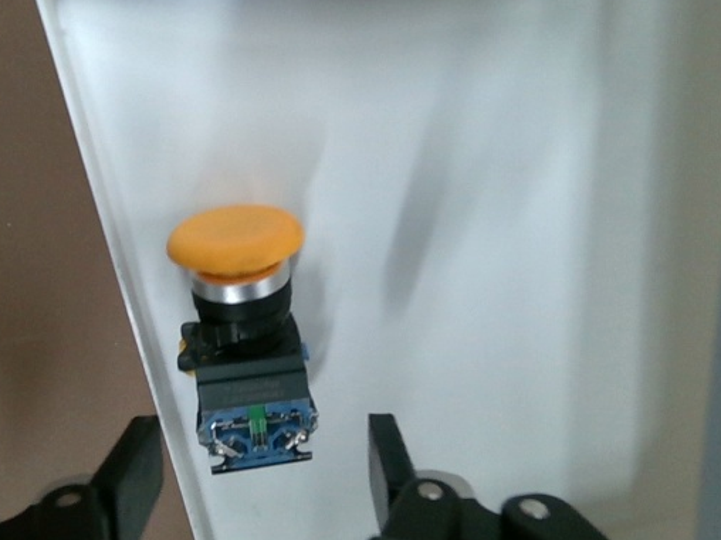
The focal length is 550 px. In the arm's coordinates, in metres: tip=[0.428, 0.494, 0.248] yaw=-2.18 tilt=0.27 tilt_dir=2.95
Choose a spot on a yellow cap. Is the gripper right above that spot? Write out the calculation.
Yellow cap: at (234, 244)
Where the gripper would land: (253, 330)
Offset right in the image ≈ -0.005 m
Offset up in the image ≈ 0.037 m
Image right, in the arm's axes = (cos(yaw), sin(yaw)) = (cos(-2.18), sin(-2.18)) = (-0.572, -0.820)
Image up, in the arm's axes = (-sin(yaw), cos(yaw)) = (0.820, -0.572)
Move = offset right × image right + offset up × image up = -0.005 × (-0.572, -0.820) + 0.037 × (0.820, -0.572) = (0.033, -0.017) m
New position = tip + move = (0.428, 0.494) + (0.033, -0.017) = (0.461, 0.477) m
Length of the move = √(0.033² + (-0.017)²) = 0.037 m
Lined up (within 0.02 m)? 0.037 ≥ 0.02, so no
